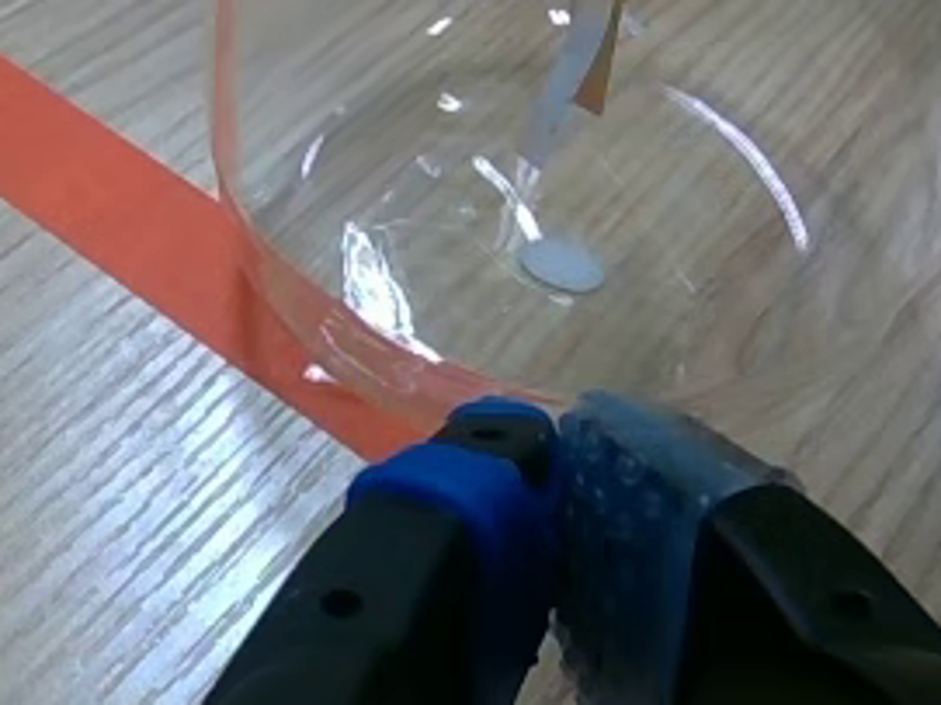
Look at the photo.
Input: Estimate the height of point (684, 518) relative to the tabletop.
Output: 2.4 inches
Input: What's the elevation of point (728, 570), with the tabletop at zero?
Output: 2.4 inches
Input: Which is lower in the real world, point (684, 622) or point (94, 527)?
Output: point (94, 527)
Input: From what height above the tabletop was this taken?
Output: 5.8 inches
